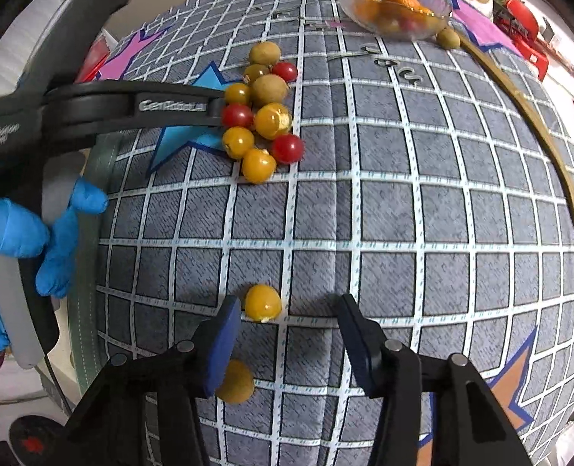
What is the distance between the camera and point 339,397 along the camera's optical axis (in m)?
0.11

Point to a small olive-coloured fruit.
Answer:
[448, 38]

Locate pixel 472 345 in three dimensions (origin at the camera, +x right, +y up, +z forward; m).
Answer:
(0.118, -0.070, 0.102)

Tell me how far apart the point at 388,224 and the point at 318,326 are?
71mm

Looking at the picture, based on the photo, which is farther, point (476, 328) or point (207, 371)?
point (476, 328)

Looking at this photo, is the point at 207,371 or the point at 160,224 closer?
the point at 207,371

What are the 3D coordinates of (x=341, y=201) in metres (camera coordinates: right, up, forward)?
(0.032, 0.019, 0.137)

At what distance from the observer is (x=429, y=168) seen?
130 millimetres

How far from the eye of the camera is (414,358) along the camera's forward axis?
6.3cm

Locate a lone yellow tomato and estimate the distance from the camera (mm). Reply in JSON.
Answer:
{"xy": [262, 303], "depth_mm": 118}

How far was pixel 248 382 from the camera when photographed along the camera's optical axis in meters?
0.11

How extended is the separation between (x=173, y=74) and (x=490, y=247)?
0.34 metres

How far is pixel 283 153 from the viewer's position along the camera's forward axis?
0.444 ft

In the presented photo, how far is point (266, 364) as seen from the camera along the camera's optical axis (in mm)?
125

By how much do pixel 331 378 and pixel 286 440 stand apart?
5.8cm

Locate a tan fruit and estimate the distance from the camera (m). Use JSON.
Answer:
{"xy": [235, 382], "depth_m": 0.108}

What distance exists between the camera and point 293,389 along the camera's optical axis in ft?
0.39

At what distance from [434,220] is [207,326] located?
0.446ft

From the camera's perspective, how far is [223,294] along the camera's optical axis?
13.8cm

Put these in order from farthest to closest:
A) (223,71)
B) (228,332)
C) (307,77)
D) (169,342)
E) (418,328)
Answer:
(223,71) → (307,77) → (169,342) → (418,328) → (228,332)
